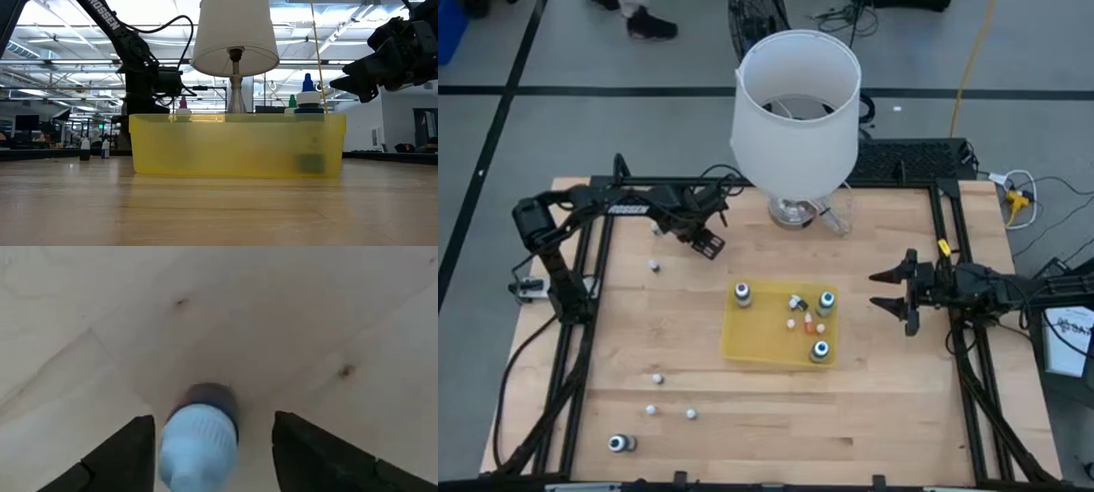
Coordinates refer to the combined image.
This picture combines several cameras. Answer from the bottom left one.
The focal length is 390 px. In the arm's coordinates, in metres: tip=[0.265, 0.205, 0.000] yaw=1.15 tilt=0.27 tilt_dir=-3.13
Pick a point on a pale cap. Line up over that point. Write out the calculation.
Pale cap: pixel (198, 450)
Spot straight below the gripper: (210, 423)
Gap right in the image ≈ -0.002 m
Gap up in the image ≈ 0.001 m
Image right, in the arm's axes = (cos(yaw), sin(yaw)) = (cos(1.15), sin(1.15)) = (0.408, 0.913)
Image up, in the arm's axes = (-sin(yaw), cos(yaw)) = (-0.913, 0.408)
Move = gap right · image right + gap up · image up = -0.002 · (0.408, 0.913) + 0.001 · (-0.913, 0.408) = (-0.002, -0.001) m
New position = tip + move = (0.265, 0.205) + (-0.002, -0.001) = (0.263, 0.204) m
Length of the move = √((-0.002)² + (-0.001)²) = 0.002 m
Lined up to begin with (within 0.02 m)? 0.002 < 0.02, so yes
